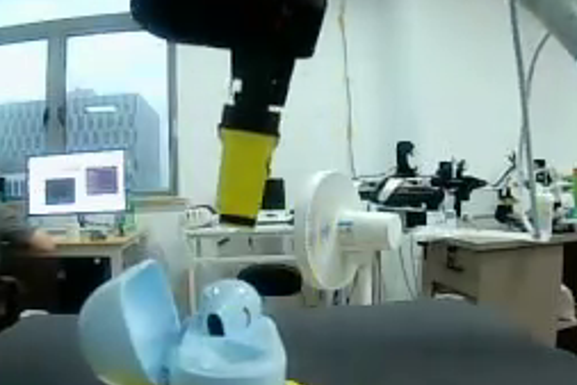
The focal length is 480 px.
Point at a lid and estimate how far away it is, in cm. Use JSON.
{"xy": [128, 315], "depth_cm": 10.1}
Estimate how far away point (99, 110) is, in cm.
292.2
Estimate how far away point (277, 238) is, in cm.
228.6
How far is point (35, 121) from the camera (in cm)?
293.4
